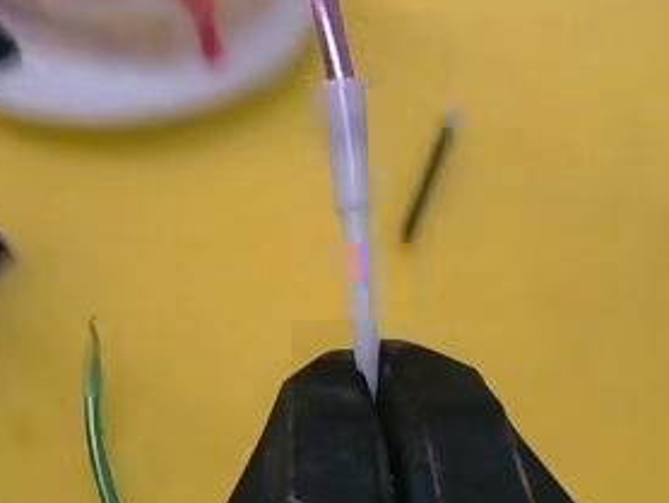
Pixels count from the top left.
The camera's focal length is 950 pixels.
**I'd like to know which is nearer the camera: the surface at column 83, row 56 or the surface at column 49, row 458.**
surface at column 49, row 458

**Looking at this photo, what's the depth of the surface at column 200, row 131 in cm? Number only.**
26.3

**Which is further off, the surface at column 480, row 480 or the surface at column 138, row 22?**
surface at column 138, row 22

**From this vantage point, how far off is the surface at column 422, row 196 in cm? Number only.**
25.1

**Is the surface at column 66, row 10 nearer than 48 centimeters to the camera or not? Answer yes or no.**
yes

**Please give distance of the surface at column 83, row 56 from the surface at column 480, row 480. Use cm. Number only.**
21.0

